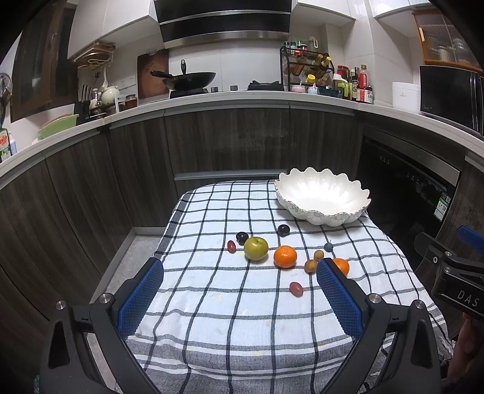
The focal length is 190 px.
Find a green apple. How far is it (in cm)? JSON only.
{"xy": [256, 248], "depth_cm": 34.4}
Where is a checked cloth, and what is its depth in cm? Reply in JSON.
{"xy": [224, 325], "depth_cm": 24.4}
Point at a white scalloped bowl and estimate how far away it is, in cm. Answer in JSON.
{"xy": [323, 197], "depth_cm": 55.9}
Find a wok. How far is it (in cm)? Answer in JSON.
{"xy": [190, 81], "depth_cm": 84.1}
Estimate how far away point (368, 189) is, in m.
0.77
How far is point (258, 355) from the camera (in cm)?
19.7
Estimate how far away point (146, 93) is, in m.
1.12
